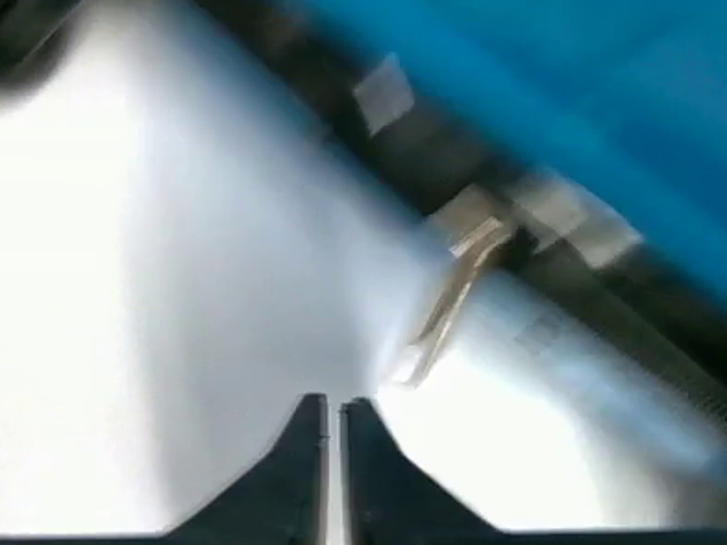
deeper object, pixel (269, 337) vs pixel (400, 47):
pixel (269, 337)
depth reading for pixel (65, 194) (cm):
27.7
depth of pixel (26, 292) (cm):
26.9
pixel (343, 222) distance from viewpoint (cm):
27.8
